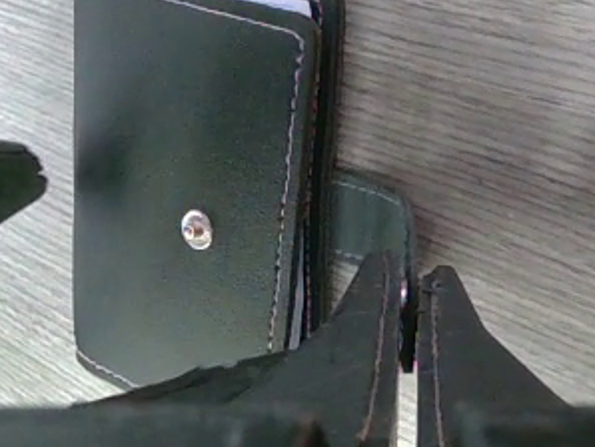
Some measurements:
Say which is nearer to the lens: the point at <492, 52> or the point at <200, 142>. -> the point at <492, 52>
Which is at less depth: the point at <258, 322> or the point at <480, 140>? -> the point at <480, 140>
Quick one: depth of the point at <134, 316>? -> 20.8 cm
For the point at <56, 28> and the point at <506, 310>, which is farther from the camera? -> the point at <56, 28>
